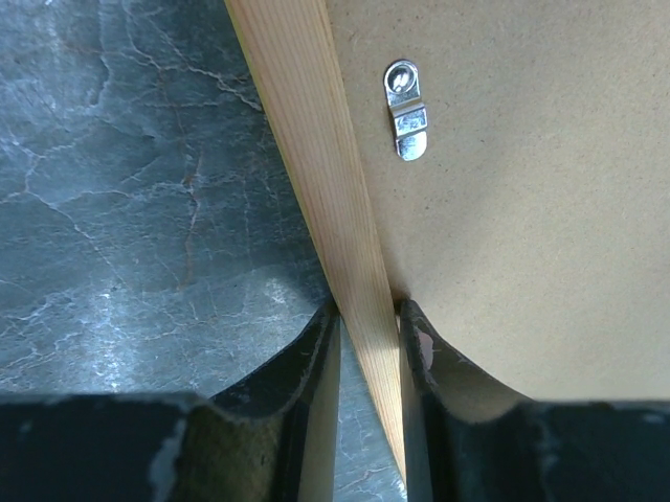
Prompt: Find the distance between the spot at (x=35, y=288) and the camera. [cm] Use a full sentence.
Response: The spot at (x=35, y=288) lies at roughly 11.7cm from the camera.

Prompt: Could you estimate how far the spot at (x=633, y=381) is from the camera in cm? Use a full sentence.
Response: From the viewpoint of this photo, the spot at (x=633, y=381) is 26.8cm away.

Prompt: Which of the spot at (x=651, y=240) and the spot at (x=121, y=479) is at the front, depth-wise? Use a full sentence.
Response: Between the spot at (x=651, y=240) and the spot at (x=121, y=479), the one closer to the camera is the spot at (x=121, y=479).

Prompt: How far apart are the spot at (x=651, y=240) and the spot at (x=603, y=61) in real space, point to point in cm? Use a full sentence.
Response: The segment joining the spot at (x=651, y=240) and the spot at (x=603, y=61) has a length of 9.7cm.

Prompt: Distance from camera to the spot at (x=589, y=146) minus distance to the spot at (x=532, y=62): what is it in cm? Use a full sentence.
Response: The spot at (x=589, y=146) is farther from the camera than the spot at (x=532, y=62) by 2.4cm.

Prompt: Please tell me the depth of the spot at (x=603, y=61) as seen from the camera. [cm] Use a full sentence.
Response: The depth of the spot at (x=603, y=61) is 11.3cm.

